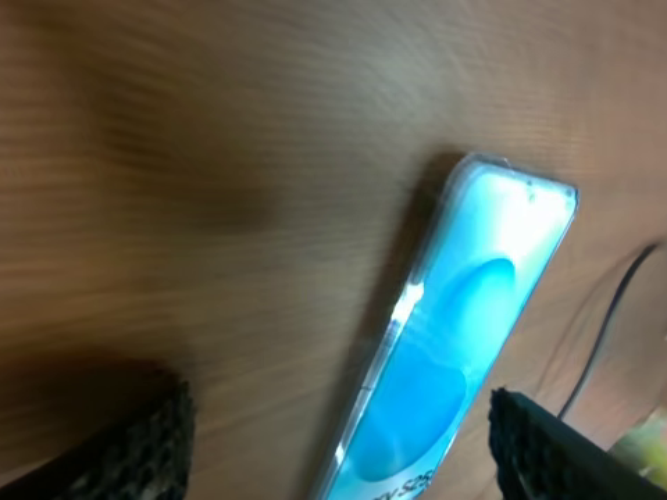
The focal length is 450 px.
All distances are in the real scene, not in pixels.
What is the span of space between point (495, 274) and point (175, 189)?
0.340 ft

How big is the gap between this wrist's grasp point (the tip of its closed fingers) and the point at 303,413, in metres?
0.038

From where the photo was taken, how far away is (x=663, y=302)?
37.7 centimetres

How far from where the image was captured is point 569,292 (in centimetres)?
21.8

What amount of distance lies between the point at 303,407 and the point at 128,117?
0.298 ft

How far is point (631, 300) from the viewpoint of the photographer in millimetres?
302

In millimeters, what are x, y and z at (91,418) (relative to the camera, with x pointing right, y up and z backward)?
(-46, -32, -87)

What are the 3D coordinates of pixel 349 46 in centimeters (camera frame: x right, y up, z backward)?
(0.3, 3.8, -8.4)

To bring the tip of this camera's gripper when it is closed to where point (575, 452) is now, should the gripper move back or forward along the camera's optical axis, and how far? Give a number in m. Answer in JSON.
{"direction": "back", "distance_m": 0.029}

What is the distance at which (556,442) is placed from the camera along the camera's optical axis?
6.9cm

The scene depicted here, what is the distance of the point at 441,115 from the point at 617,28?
0.077 m

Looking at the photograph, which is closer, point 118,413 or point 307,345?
point 118,413

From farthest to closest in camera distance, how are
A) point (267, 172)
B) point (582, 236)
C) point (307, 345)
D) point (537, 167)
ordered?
point (582, 236), point (537, 167), point (307, 345), point (267, 172)

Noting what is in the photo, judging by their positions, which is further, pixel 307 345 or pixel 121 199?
pixel 307 345

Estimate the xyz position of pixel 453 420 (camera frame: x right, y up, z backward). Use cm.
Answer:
(4.8, -6.8, -17.8)

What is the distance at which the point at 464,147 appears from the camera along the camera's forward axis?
0.384 feet

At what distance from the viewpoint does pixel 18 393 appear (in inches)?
3.01

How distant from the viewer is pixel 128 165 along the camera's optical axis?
2.76 inches

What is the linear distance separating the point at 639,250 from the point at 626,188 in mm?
83

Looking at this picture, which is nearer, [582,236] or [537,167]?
[537,167]

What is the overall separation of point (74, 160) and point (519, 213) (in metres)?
0.114

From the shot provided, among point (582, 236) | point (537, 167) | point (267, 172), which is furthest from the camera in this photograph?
point (582, 236)

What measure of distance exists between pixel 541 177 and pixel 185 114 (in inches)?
4.74

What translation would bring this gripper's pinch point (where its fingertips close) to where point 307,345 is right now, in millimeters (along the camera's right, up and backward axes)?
(-9, 10, -21)

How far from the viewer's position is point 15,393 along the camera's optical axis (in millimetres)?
76

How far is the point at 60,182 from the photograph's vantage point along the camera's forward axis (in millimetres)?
66

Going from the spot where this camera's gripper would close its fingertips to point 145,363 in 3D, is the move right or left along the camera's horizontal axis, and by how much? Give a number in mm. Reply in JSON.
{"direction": "left", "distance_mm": 39}
